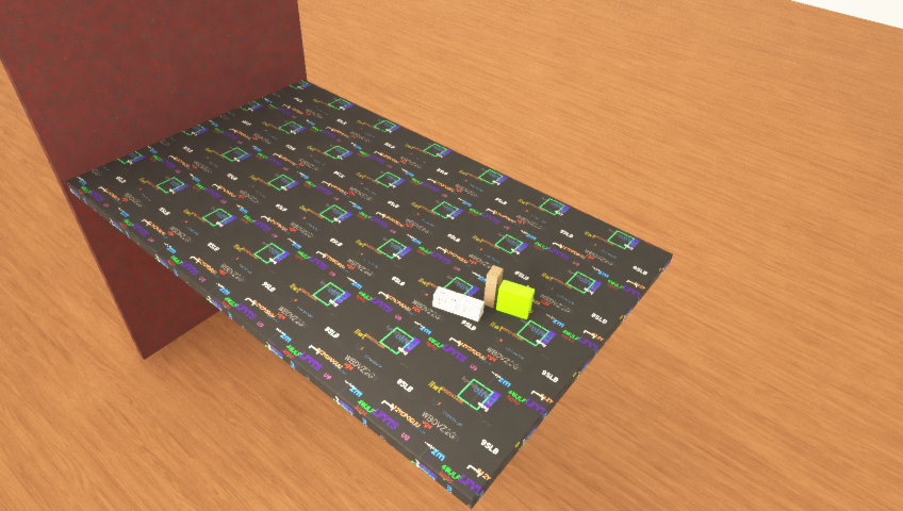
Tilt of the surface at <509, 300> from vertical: 0°
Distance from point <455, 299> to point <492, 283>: 7.6cm
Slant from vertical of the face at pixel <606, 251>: 90°
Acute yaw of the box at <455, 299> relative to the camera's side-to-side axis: 23°
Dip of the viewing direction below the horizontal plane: 42°
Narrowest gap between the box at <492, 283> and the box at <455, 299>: 2.0cm
